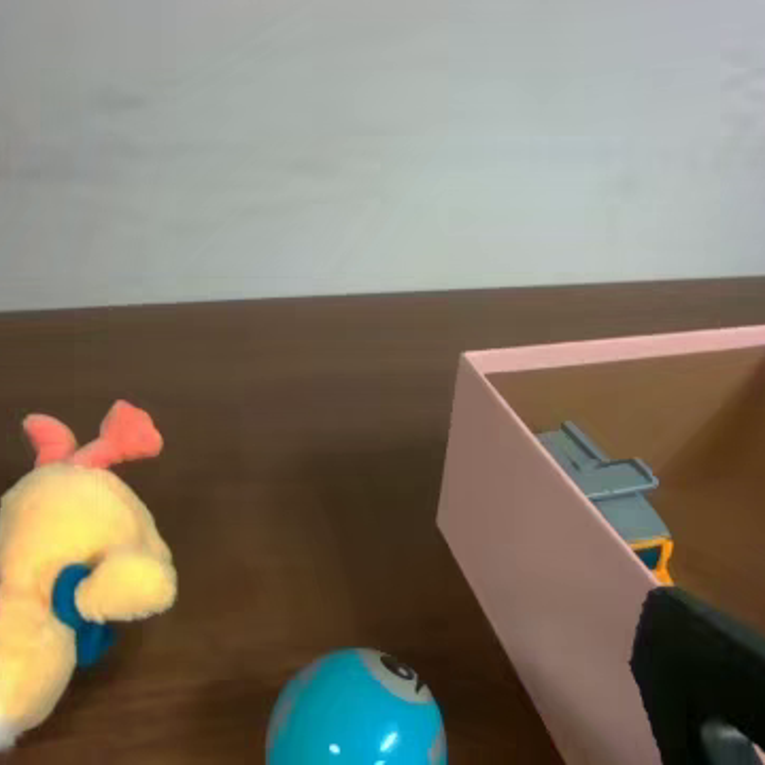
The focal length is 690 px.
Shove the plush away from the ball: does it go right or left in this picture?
left

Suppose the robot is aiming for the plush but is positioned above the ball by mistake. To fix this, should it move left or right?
left

